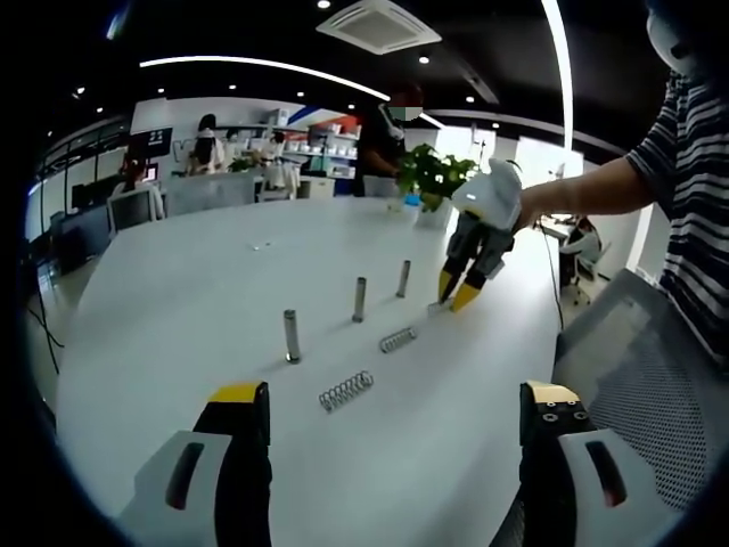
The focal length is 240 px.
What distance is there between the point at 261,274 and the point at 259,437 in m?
0.371

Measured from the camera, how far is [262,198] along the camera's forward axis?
2512 mm

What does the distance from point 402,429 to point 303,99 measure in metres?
5.523

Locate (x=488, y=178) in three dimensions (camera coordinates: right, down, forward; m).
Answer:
(0.112, -0.112, 0.229)

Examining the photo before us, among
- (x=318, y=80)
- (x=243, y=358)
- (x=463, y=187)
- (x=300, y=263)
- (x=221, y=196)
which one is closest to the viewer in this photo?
(x=243, y=358)

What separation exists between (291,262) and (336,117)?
5.299 metres

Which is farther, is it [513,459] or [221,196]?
[221,196]

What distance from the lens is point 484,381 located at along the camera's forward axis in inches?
9.33

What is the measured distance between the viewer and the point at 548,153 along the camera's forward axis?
2.996m

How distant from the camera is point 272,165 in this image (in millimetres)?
2490

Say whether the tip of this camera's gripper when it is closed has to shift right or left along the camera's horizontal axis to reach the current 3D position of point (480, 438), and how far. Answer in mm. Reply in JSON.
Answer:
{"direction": "right", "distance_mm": 81}

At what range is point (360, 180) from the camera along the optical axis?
4.917 ft

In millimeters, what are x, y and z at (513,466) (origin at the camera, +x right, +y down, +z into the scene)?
(110, 159, 139)

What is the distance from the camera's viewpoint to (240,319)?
0.875 feet

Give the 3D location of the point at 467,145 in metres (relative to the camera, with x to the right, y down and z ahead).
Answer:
(1.634, -2.695, 4.024)

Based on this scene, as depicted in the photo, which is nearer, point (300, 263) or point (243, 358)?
point (243, 358)

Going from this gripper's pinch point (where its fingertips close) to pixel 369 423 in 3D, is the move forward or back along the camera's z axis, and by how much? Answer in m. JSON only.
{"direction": "forward", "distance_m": 0.063}

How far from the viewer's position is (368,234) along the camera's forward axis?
0.707 metres

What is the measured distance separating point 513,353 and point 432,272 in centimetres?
25.8

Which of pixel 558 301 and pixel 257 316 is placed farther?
pixel 558 301

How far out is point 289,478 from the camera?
11.8 centimetres

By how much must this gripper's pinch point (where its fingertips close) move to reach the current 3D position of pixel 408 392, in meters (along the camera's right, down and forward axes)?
(0.019, 0.049, 0.100)

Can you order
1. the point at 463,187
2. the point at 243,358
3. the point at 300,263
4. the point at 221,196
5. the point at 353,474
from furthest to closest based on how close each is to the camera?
the point at 221,196
the point at 300,263
the point at 463,187
the point at 243,358
the point at 353,474

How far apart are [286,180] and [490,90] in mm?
3244

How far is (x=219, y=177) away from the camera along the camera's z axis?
3.022 feet

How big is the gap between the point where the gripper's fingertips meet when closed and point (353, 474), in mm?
87

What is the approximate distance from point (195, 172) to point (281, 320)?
2.384 m
